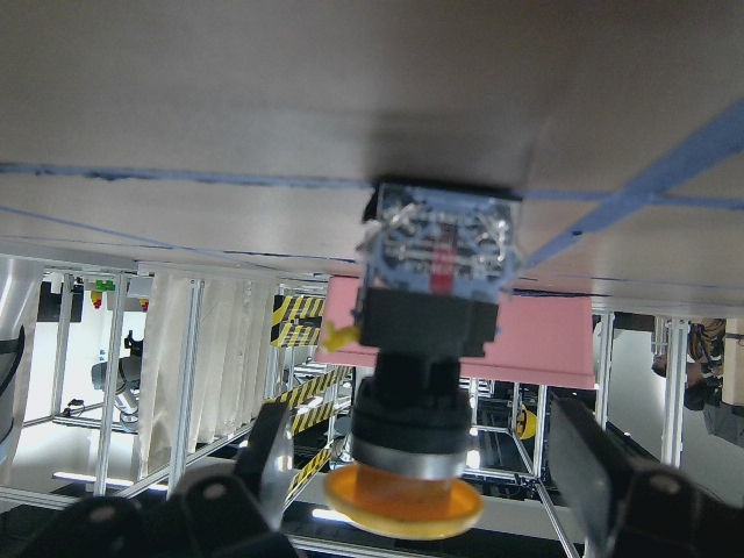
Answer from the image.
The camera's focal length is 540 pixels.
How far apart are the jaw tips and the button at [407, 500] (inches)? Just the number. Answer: 1.4
